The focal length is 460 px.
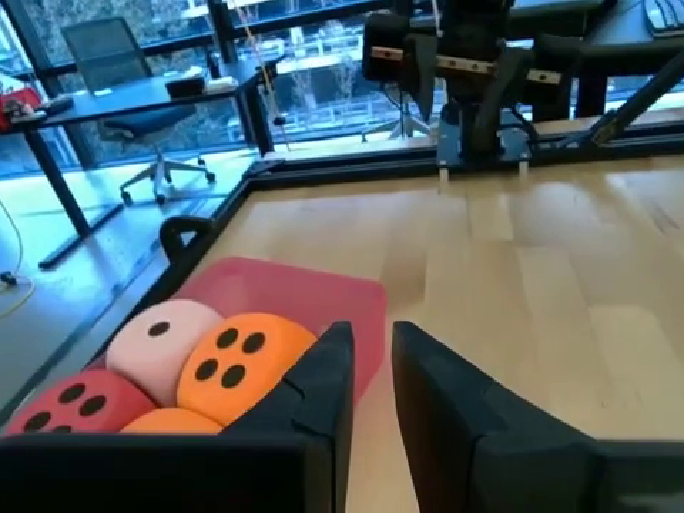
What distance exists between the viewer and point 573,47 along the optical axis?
407 mm

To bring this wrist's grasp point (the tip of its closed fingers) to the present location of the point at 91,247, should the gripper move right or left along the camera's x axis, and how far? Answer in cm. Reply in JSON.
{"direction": "left", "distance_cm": 127.6}

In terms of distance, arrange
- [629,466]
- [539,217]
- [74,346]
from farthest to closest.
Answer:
[74,346]
[539,217]
[629,466]

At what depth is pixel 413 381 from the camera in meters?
0.085

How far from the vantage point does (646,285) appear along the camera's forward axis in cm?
41.5

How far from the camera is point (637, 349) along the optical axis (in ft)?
1.170

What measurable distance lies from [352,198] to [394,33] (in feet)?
0.905

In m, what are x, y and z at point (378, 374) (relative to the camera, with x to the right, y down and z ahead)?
(0.029, 0.094, 0.369)

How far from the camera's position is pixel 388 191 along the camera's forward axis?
0.647 metres

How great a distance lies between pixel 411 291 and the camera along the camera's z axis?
461 mm

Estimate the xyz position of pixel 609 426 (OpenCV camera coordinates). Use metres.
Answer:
(0.174, 0.111, 0.305)

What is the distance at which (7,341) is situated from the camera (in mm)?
1711

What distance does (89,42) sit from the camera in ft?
7.999

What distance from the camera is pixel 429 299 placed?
447 mm

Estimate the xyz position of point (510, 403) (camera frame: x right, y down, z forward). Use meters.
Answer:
(0.024, 0.021, 0.068)

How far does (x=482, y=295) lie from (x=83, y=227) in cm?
248.1

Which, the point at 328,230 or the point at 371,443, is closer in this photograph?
the point at 371,443

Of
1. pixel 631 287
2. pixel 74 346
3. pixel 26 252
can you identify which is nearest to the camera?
pixel 631 287

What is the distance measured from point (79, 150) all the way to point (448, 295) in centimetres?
346.1

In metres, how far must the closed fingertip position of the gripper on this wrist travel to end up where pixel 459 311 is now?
0.334

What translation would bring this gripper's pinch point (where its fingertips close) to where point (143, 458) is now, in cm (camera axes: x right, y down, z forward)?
(-2.1, -0.4, -7.4)

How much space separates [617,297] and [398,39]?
0.294 metres

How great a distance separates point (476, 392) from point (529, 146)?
0.638 metres

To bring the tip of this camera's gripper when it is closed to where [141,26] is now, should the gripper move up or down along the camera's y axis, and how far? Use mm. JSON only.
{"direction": "up", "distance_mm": 1309}

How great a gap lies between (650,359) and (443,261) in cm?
20.4

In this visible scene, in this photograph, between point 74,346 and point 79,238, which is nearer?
point 74,346

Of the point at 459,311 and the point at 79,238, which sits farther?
the point at 79,238
